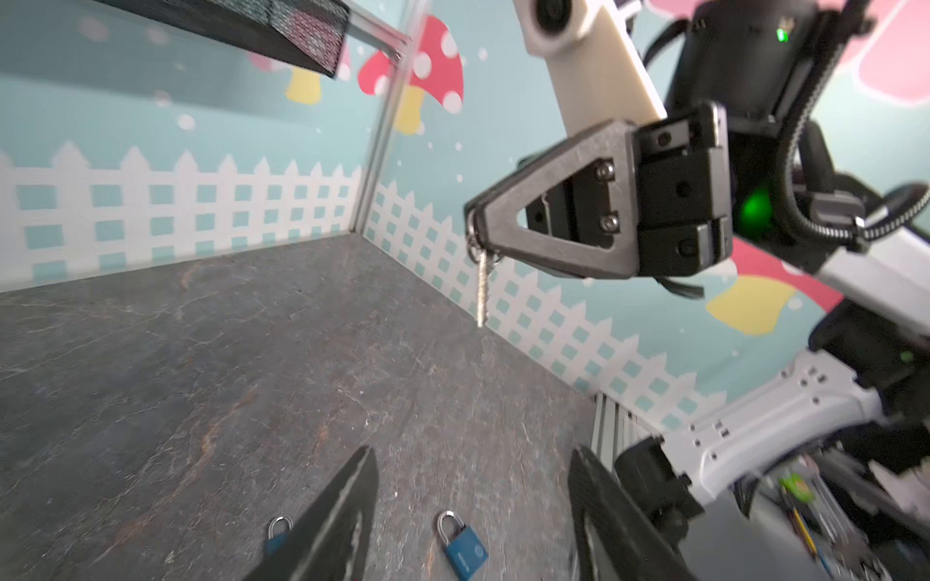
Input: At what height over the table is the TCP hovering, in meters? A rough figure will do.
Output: 0.30 meters
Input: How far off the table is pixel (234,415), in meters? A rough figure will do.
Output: 0.00 meters
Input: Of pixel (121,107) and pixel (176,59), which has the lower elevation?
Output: Pixel (121,107)
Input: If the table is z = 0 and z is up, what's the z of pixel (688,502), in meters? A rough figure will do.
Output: 0.13 meters
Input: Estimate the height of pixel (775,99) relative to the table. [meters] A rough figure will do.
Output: 0.44 meters
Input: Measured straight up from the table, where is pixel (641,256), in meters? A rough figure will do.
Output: 0.36 meters
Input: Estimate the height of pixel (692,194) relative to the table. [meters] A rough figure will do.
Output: 0.39 meters
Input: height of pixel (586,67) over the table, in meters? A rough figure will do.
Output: 0.42 meters
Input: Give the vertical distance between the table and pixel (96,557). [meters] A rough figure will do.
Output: 0.00 meters
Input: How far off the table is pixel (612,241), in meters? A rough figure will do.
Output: 0.36 meters
